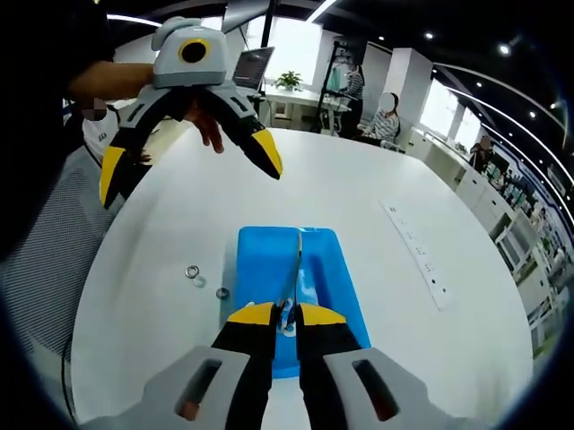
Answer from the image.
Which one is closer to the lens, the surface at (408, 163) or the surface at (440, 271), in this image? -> the surface at (440, 271)
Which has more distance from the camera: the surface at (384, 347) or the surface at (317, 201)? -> the surface at (317, 201)
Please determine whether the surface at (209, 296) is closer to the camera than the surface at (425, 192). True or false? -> true
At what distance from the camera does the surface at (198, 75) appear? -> about 13.0 cm
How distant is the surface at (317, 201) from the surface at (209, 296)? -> about 26.9 cm
